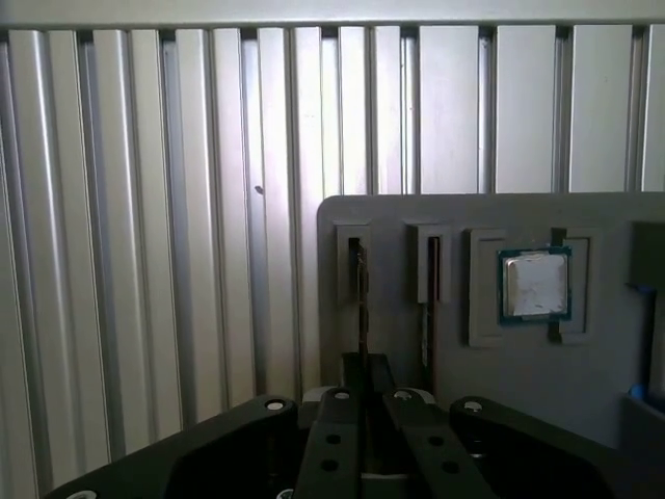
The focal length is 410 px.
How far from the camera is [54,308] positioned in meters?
0.210

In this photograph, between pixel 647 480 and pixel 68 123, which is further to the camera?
pixel 68 123

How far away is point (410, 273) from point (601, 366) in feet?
0.373

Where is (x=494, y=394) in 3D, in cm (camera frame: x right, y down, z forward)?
(8.4, 7.3, 21.3)

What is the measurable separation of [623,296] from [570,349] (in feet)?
0.125

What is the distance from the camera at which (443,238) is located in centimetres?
18.3

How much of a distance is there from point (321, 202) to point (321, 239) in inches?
0.72

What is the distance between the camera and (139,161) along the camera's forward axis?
0.671 ft

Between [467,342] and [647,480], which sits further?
[467,342]

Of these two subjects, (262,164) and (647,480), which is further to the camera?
(262,164)

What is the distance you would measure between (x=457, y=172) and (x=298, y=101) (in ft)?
0.288

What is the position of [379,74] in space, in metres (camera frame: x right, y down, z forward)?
(0.023, -0.090, 0.204)

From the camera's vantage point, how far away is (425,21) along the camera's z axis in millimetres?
202

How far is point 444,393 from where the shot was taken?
21.2 cm

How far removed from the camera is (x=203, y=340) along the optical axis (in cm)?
21.4

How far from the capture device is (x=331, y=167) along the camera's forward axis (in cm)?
20.8

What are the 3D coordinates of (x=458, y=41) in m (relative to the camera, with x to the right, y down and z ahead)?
(0.062, -0.106, 0.203)

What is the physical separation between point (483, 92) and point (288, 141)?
10.2cm

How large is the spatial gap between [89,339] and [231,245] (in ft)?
0.292

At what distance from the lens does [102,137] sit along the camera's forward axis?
0.203 m

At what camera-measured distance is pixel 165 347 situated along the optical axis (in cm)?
21.4
